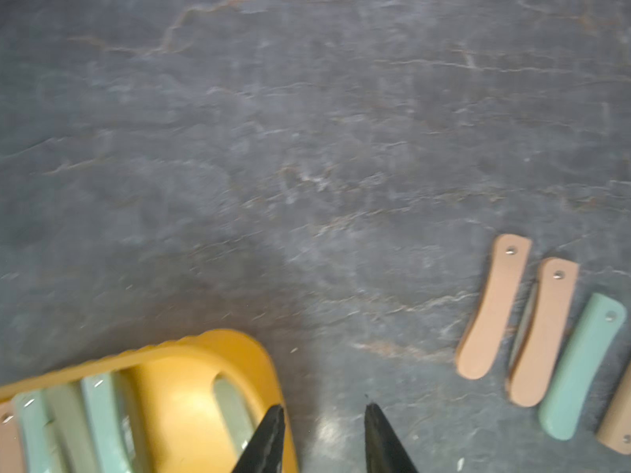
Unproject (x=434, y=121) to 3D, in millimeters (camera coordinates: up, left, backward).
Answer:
(80, -88, -194)

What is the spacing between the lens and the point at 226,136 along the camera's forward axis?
0.681ft

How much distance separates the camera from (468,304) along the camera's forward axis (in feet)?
0.63

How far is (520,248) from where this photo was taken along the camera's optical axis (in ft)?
0.59

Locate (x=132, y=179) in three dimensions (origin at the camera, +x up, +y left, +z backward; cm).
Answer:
(4.2, 14.4, -21.4)

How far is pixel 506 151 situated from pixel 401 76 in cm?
9.3

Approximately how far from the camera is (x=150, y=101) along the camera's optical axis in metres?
0.21

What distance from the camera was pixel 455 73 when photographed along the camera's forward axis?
192 mm

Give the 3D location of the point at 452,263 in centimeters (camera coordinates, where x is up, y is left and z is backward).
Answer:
(-1.9, -10.1, -19.2)

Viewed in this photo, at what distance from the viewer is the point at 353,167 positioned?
0.20 metres

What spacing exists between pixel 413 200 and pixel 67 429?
28.8 cm

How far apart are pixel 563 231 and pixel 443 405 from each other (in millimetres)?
148

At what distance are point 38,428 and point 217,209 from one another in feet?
0.62

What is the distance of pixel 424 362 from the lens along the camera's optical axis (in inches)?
7.63

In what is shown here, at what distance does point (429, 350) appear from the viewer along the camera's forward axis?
193 millimetres

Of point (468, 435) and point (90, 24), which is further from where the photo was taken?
point (90, 24)

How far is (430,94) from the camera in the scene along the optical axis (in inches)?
7.64

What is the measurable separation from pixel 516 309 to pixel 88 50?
37.9 centimetres

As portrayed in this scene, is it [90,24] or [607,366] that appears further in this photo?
[90,24]

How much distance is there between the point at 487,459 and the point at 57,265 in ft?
1.17
